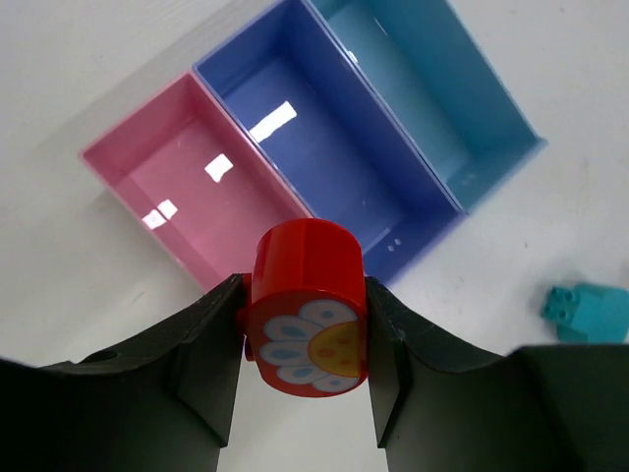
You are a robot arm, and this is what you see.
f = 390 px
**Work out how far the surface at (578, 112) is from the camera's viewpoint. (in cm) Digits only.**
33.7

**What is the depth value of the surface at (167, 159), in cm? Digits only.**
26.7

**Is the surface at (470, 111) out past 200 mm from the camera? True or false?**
true

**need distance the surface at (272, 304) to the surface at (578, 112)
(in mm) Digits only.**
359

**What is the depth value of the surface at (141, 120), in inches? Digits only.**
8.2

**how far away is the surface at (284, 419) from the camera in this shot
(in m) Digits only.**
0.300

